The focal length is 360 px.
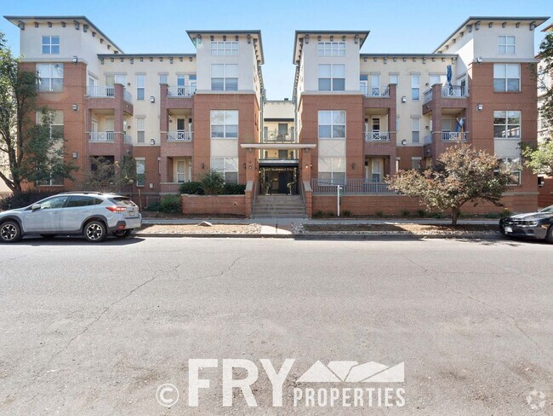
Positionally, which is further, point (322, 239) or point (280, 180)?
point (280, 180)

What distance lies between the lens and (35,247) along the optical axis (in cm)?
1080

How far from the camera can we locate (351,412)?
286 cm

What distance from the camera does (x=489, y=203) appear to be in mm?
21391

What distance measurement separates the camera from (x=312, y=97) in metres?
24.6

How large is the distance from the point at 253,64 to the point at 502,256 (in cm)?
2057

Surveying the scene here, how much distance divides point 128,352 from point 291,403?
6.23ft

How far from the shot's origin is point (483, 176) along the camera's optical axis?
14469mm

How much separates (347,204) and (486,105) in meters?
13.4

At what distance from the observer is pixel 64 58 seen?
967 inches

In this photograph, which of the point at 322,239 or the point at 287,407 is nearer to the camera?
the point at 287,407

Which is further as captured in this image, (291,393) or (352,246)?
(352,246)

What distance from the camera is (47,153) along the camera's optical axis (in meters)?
22.8

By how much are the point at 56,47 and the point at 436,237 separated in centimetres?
2719

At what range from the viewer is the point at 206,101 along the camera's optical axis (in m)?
24.6

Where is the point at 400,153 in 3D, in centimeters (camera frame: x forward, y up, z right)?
(2777, 423, 968)

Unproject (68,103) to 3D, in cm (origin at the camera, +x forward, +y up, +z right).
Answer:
(2480, 728, -1453)

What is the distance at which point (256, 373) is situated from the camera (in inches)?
134

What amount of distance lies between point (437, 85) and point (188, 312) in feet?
85.3

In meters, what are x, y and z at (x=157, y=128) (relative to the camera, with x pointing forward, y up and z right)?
(27.89, 6.25, -9.32)

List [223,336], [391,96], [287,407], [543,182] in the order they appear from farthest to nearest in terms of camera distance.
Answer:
[543,182] → [391,96] → [223,336] → [287,407]

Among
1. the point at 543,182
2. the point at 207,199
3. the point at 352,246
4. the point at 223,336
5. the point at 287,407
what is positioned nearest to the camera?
the point at 287,407

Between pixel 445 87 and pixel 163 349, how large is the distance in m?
28.1
